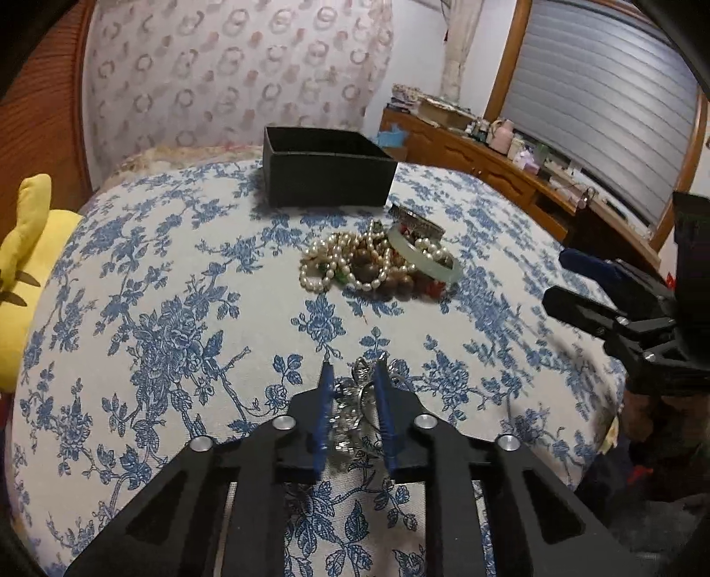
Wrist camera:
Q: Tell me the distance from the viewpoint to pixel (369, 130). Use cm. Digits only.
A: 203.7
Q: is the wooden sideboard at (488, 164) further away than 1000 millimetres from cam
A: yes
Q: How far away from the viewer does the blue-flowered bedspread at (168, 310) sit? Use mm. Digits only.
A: 145
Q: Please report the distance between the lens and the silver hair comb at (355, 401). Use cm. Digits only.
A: 12.8
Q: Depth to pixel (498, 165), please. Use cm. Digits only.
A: 122.0
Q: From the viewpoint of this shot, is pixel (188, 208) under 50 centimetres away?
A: yes
